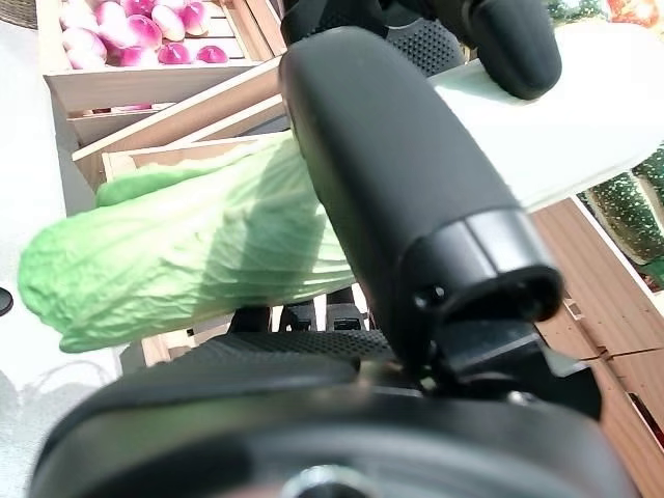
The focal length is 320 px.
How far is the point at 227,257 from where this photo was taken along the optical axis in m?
0.106

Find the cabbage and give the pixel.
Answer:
[176,249]
